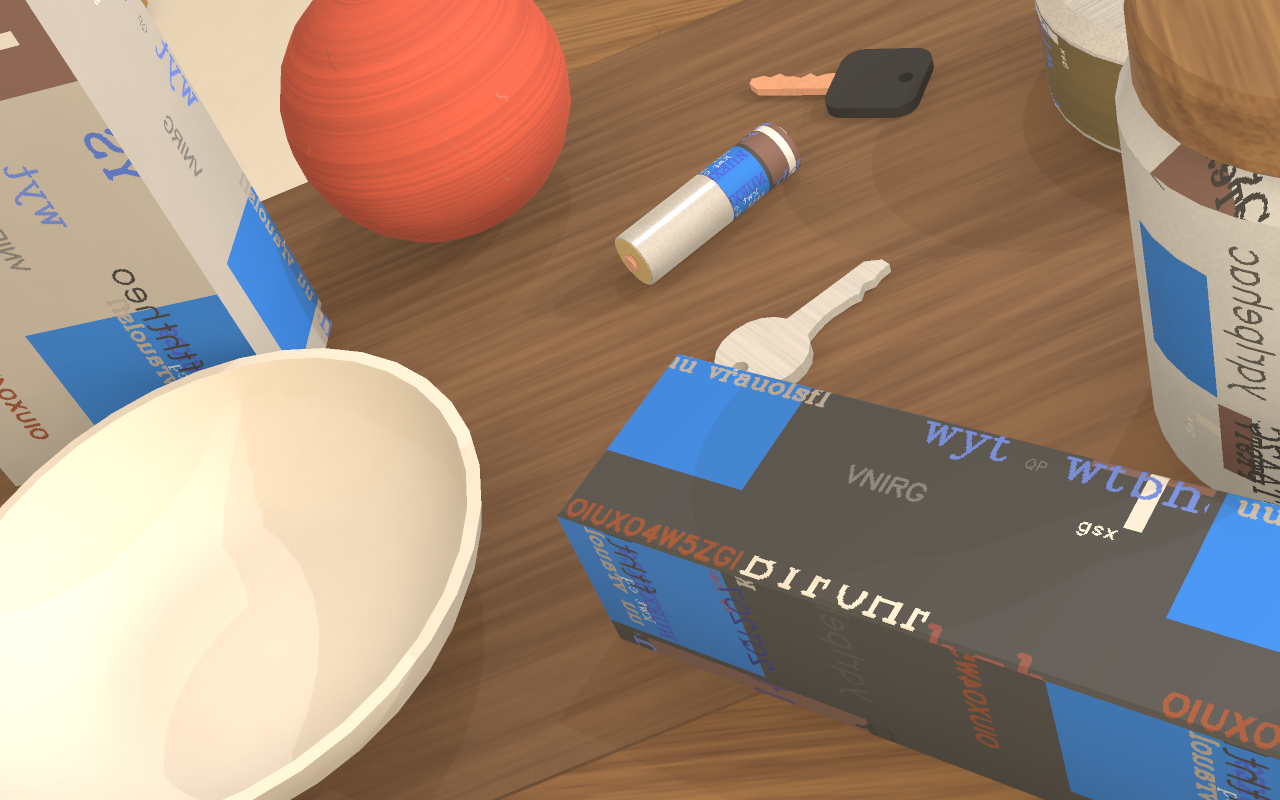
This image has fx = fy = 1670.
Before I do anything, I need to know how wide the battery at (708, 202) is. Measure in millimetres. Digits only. 14
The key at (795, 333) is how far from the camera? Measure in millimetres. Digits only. 375
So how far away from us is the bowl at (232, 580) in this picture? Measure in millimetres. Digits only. 375
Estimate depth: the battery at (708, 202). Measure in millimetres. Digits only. 404
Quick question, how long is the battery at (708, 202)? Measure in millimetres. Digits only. 52
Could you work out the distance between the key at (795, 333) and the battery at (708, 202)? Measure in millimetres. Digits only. 47
